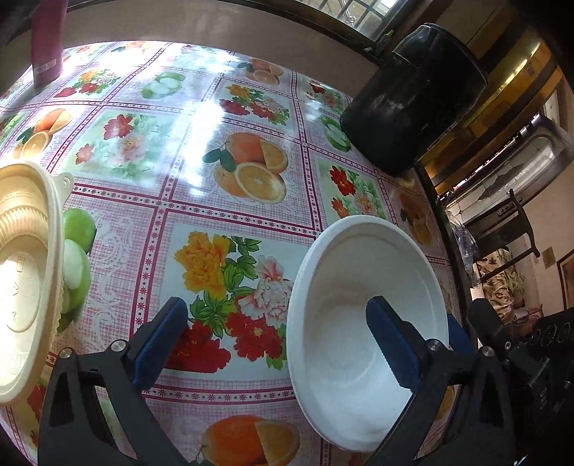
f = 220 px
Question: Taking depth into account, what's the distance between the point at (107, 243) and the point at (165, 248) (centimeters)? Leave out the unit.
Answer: 4

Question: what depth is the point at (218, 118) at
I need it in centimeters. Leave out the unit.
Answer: 20

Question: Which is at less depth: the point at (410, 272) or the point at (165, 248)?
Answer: point at (165, 248)

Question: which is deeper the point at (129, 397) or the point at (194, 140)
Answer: point at (194, 140)

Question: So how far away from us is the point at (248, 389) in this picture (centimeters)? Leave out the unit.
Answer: 11

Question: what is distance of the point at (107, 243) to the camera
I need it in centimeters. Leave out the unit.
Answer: 11

